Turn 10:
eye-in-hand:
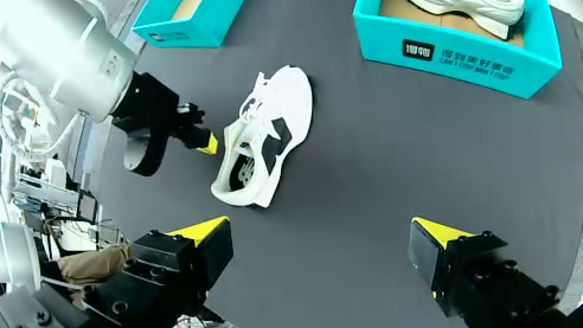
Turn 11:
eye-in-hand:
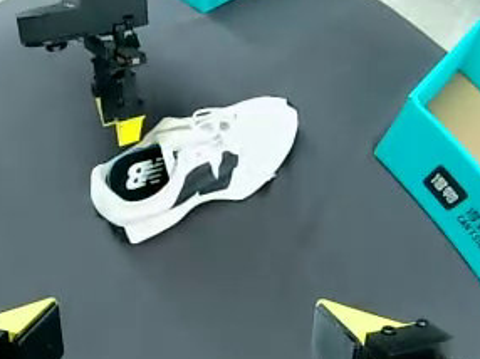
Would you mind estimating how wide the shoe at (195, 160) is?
11.2 centimetres
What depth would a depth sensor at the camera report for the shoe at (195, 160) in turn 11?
39.5 centimetres
